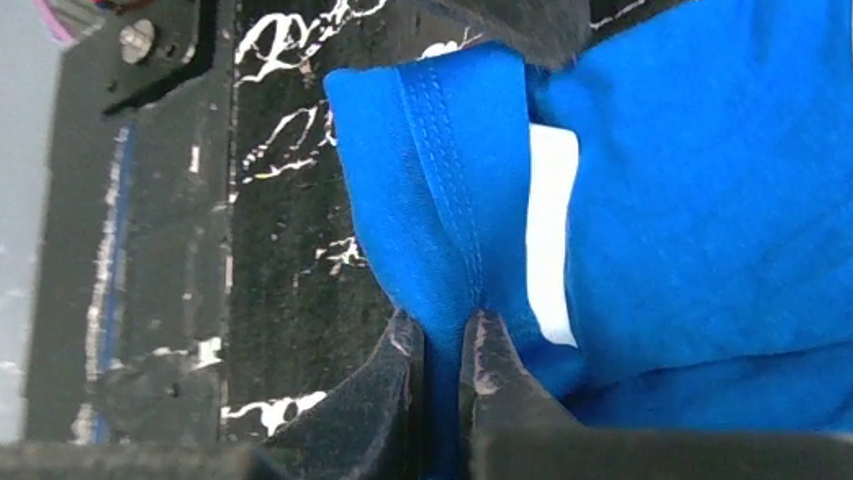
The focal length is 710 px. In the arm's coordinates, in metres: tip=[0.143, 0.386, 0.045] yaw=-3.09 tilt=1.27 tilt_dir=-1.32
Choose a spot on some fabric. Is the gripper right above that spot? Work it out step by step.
Fabric: pixel (816, 266)
Where the gripper would land: (522, 348)
Offset right in the picture ≈ 0.070 m
Offset up in the picture ≈ 0.004 m
Picture right, in the arm's axes = (cos(yaw), sin(yaw)) = (cos(-3.09), sin(-3.09)) = (-0.999, -0.052)
Picture up, in the arm's axes = (-sin(yaw), cos(yaw)) = (0.052, -0.999)
Move = offset right × picture right + offset up × picture up = 0.070 × (-0.999, -0.052) + 0.004 × (0.052, -0.999) = (-0.070, -0.008) m
Target = tip + move = (0.143, 0.386) + (-0.070, -0.008) = (0.073, 0.378) m
Distance to move = √((-0.070)² + (-0.008)²) = 0.070 m
Lined up (within 0.02 m)? 0.070 ≥ 0.02, so no
